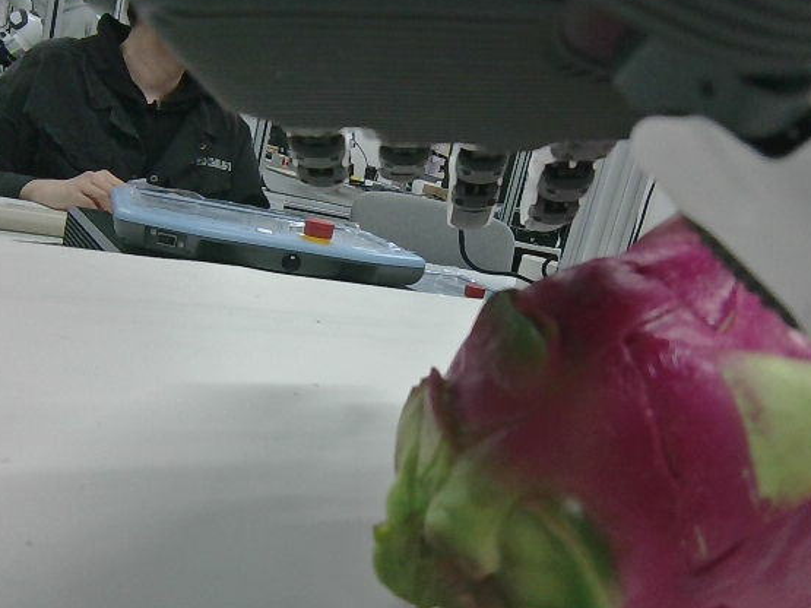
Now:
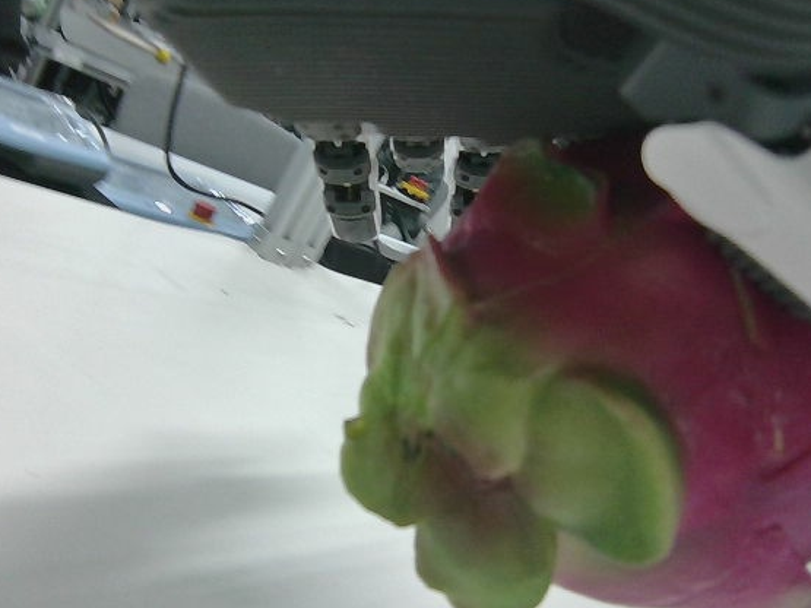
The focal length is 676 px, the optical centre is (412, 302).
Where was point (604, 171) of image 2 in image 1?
moved
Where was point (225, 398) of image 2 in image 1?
hidden
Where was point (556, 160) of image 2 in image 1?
moved
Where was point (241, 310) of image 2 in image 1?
hidden
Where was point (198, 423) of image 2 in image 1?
hidden
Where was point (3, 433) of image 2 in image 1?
hidden
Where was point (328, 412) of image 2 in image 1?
hidden
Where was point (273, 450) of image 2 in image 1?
hidden
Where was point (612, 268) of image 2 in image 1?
moved
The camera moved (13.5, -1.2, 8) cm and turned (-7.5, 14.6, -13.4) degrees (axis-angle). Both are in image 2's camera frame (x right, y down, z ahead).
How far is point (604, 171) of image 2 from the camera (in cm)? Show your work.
Same point in image 1: it moved, so can't triangulate
Estimated depth ≈ 9.9 cm
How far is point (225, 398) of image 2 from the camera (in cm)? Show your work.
Same point in image 1: hidden, so can't triangulate
Estimated depth ≈ 37.1 cm
